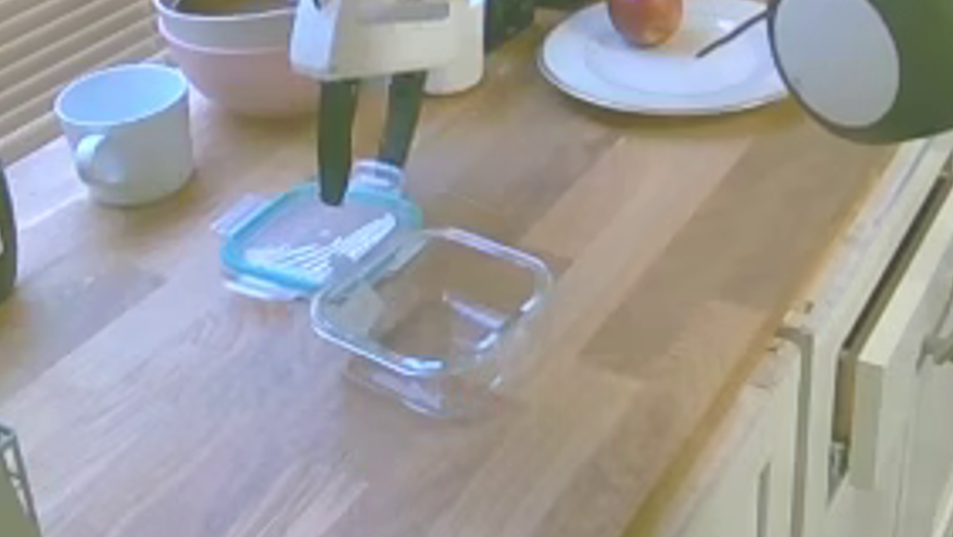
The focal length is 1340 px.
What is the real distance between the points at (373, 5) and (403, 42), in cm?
5.3
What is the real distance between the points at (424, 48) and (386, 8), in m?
0.07
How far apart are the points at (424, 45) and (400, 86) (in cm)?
4.3
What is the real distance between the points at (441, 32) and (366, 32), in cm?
10.8
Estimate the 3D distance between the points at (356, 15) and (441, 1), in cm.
11.8
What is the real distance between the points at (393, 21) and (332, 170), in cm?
11.6
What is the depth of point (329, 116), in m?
0.96
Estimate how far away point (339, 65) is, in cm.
92.3
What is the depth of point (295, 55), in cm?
91.6
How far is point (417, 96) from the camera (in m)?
1.04
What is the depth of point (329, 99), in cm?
95.4
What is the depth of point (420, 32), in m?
1.01
